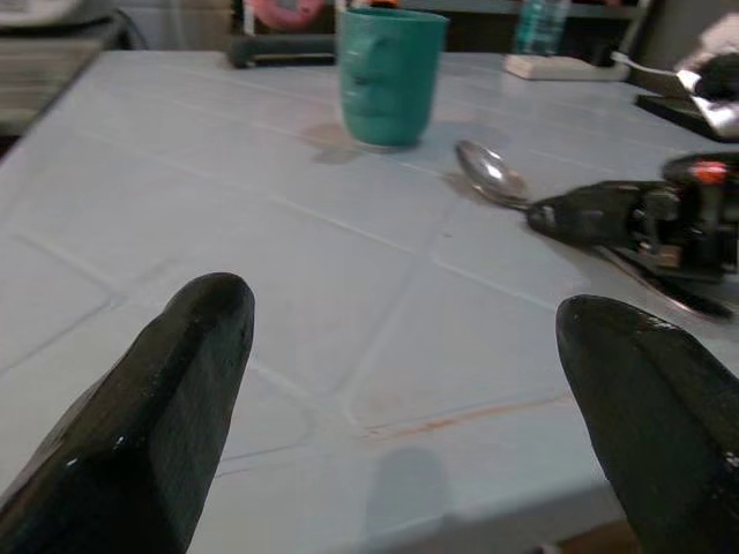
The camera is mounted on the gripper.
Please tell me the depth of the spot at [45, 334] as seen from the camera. Roughly 7.1 in from the viewpoint.
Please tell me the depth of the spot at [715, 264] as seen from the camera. Roughly 8.2 in from the viewpoint.
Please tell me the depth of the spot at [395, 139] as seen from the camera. Roughly 14.1 in from the viewpoint.
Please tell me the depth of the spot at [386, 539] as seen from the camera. Roughly 4.9 in from the viewpoint.
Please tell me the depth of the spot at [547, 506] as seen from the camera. Roughly 5.5 in from the viewpoint.
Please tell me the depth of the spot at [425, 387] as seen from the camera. Roughly 6.7 in from the viewpoint.
